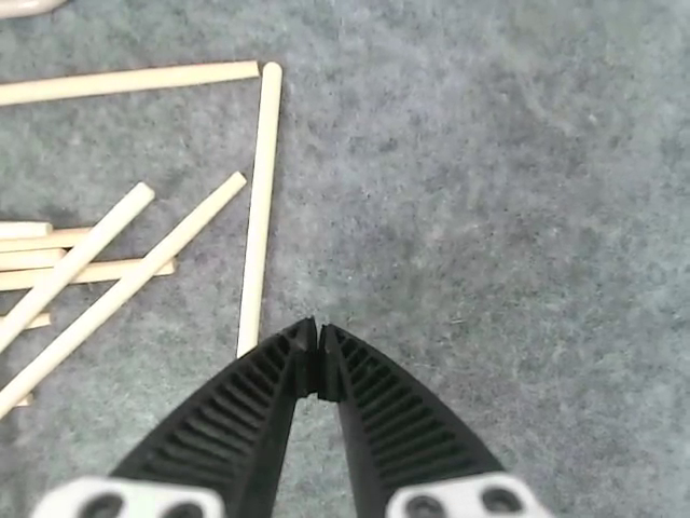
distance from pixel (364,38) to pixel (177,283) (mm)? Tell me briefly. Somewhere around 94mm.
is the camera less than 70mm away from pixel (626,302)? No.
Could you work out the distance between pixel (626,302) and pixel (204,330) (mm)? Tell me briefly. Approximately 128mm.
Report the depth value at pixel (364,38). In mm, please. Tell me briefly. Roughly 149mm.
